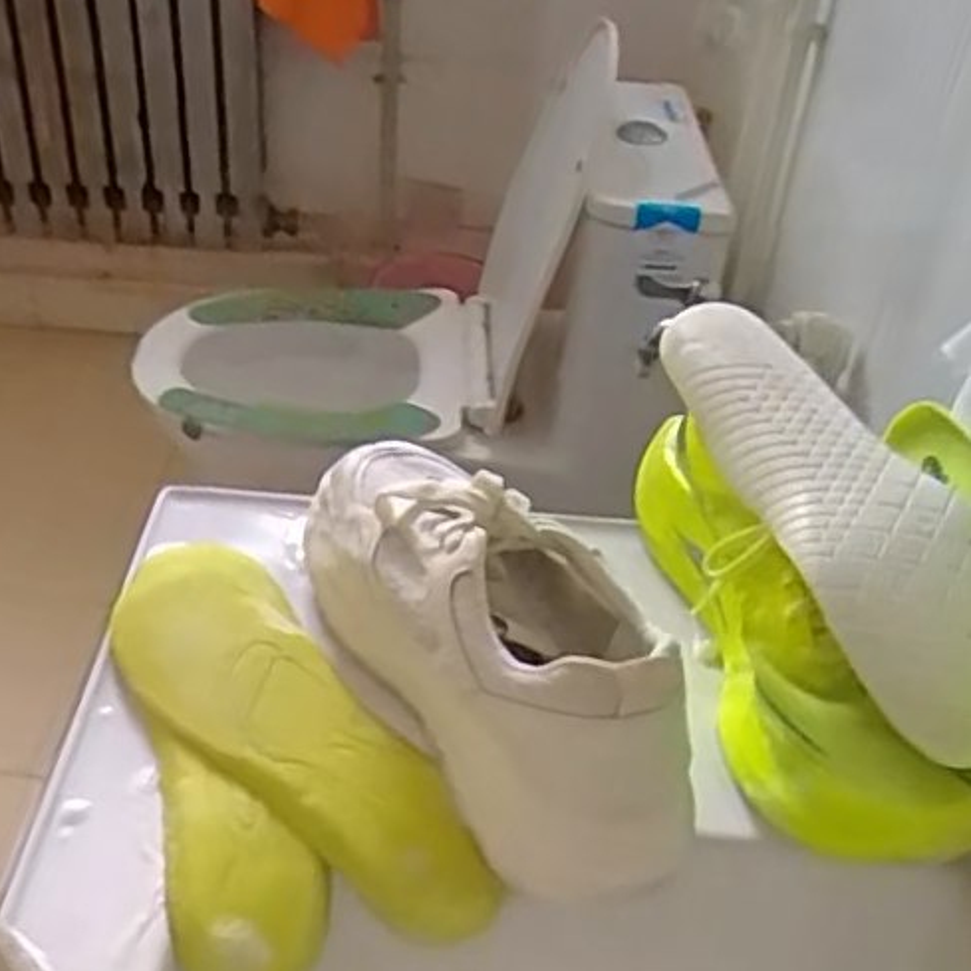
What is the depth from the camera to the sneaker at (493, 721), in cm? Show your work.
Edge pixels: (366, 445), (663, 877)
Actual span across the view: about 22.9 cm
Apparent span = sqrt((663 - 366)^2 + (877 - 445)^2) = 524 px
Focal length: about 1160 px
Distance from the camera = focal length * actual span / apparent span = 1160 * 22.9 / 524 = 50.7 cm
